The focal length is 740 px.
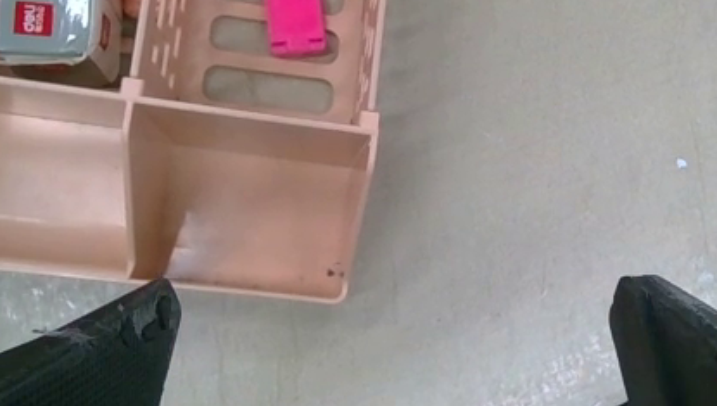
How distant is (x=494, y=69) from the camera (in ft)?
1.173

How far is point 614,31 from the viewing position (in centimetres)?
36.4

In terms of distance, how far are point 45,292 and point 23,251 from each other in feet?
0.120

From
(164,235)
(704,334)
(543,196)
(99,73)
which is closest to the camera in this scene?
(704,334)

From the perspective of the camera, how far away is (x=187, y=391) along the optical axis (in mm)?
334

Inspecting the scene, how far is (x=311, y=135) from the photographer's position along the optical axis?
272mm

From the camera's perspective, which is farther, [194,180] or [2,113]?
[194,180]

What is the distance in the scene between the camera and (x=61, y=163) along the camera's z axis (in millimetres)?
312

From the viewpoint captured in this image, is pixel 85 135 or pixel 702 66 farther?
pixel 702 66

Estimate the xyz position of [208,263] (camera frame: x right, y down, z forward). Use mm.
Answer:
(-64, 26, 334)

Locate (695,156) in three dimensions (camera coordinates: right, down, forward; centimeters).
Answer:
(17.3, -2.4, 36.3)

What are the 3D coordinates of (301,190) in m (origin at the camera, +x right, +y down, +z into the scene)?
(-0.025, -0.006, 0.341)

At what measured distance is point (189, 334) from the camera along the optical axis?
336mm

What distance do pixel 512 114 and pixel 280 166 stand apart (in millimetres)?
114

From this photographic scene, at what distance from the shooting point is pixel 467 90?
0.356m

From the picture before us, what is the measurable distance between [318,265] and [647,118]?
0.590 ft

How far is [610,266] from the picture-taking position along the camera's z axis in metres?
0.355

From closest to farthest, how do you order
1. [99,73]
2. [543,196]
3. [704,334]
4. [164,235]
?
[704,334] < [99,73] < [164,235] < [543,196]

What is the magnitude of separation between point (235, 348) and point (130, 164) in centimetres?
11.0

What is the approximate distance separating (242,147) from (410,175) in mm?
79

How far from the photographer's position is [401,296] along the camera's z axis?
0.345 metres

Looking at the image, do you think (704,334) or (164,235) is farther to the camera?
(164,235)
